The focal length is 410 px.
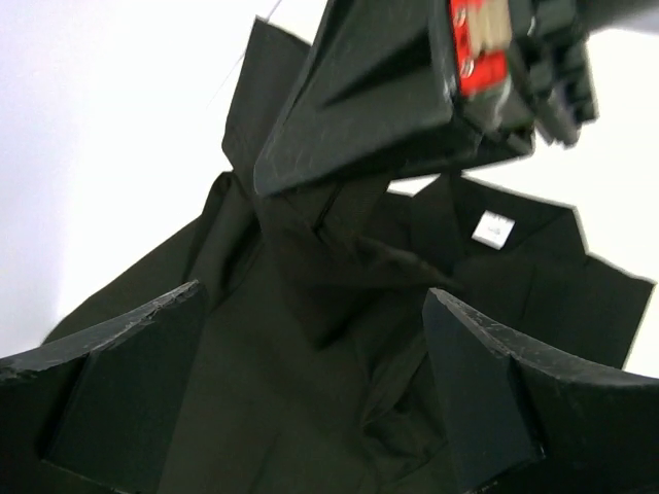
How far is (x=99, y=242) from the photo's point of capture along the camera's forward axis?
52.8 centimetres

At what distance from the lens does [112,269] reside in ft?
1.736

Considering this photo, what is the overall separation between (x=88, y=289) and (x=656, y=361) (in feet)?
2.059

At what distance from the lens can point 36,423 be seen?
6.6 centimetres

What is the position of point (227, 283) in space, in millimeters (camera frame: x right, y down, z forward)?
(-117, 38, 464)

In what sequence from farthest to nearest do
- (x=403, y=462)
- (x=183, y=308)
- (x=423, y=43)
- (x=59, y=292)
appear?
(x=59, y=292), (x=403, y=462), (x=183, y=308), (x=423, y=43)

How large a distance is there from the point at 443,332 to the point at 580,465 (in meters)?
0.064

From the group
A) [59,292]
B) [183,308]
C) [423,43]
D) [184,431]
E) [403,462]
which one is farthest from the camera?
[59,292]

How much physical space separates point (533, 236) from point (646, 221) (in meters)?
0.105

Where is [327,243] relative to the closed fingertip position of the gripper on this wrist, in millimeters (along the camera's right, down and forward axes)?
(6, -19, -9)

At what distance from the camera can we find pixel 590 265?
15.09 inches

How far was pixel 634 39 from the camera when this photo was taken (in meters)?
0.467

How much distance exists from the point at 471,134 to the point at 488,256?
33.9 cm

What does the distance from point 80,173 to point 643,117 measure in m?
0.634

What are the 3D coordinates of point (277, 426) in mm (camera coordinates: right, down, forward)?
(-52, 176, 403)

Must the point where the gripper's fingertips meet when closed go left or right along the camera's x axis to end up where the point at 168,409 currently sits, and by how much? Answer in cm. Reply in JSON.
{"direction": "left", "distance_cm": 4.2}

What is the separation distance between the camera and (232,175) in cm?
48.5

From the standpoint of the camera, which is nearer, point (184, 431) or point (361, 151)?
point (361, 151)

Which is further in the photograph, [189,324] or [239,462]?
[239,462]

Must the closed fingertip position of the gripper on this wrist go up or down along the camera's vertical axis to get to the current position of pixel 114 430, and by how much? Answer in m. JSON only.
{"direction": "down", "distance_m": 0.024}

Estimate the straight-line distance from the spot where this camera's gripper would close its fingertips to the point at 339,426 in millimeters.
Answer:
280

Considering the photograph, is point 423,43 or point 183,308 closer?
point 423,43

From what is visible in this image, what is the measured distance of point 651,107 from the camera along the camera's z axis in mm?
432

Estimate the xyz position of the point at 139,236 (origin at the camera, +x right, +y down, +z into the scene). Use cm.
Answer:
(-25.4, -2.0, 53.9)

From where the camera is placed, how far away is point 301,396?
0.406m

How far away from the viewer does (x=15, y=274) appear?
1.485ft

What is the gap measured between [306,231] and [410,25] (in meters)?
0.072
